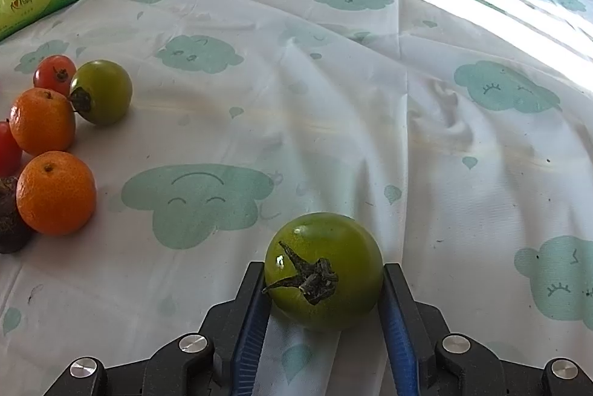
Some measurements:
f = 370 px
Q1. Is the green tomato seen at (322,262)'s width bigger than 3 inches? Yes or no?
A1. No.

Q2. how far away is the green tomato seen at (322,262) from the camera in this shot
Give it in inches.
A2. 4 inches.

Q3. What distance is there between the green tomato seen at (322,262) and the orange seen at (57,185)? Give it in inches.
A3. 4 inches.

